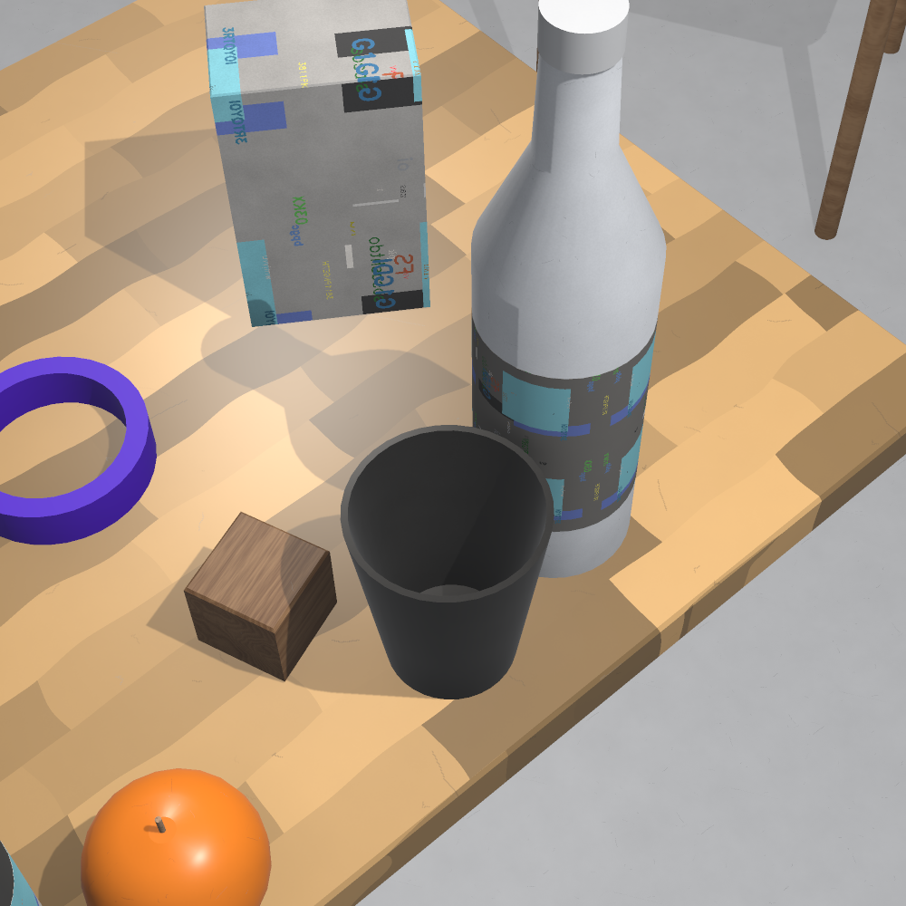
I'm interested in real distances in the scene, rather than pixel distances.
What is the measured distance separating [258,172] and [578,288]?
0.225 meters

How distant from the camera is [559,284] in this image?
1.924 ft

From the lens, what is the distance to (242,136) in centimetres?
73.0

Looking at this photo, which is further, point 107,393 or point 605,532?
point 107,393

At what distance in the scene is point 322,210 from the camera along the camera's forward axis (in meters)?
0.775

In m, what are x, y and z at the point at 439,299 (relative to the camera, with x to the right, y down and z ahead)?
(-0.007, -0.082, 0.847)

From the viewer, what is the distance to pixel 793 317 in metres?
0.836

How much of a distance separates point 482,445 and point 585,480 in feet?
0.165

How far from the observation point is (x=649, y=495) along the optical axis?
2.528 ft

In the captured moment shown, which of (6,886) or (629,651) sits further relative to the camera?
(629,651)

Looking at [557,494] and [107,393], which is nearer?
[557,494]

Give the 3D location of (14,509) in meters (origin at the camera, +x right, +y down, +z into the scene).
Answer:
(-0.206, 0.027, 0.742)

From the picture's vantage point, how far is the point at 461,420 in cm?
79.9

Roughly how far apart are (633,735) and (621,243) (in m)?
1.089

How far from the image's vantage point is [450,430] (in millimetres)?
662

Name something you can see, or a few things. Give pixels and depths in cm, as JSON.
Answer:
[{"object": "bottle", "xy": [571, 290], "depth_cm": 58.7}, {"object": "cube", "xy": [262, 595], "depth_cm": 68.6}]

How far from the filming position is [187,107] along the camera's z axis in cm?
94.0

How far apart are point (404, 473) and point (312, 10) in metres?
0.232
